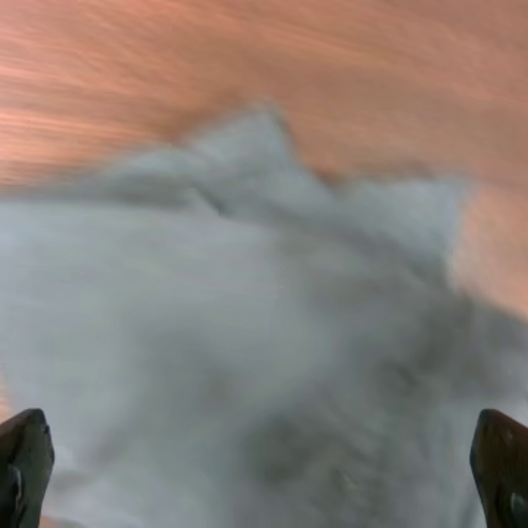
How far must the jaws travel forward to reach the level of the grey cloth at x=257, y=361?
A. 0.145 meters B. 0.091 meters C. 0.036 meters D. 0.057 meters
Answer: A. 0.145 meters
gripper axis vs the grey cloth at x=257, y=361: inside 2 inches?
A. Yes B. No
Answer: B. No
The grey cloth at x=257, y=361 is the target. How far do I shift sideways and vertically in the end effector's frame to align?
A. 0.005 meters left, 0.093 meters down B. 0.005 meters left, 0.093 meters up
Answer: A. 0.005 meters left, 0.093 meters down
